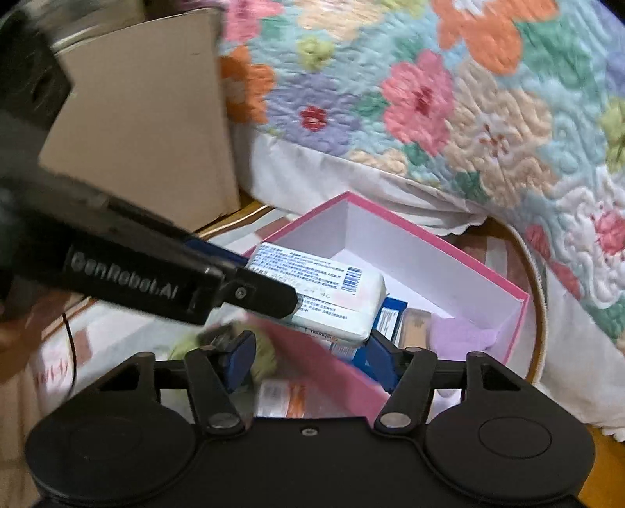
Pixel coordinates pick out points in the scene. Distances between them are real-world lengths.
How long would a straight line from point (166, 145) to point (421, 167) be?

Close to 39.0 cm.

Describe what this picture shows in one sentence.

A black gripper labelled GenRobot.AI is over an open pink-edged box holding small items, with a white packet with blue print between its jaws, near a colorful floral quilt and a brown cardboard box.

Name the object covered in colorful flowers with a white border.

A floral quilt

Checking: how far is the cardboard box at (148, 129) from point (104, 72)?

My estimate is 11.9 cm.

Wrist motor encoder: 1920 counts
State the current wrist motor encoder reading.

1920 counts

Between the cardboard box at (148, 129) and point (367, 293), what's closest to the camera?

Point (367, 293), it seems.

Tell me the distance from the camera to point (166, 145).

It's about 38.3 cm away.

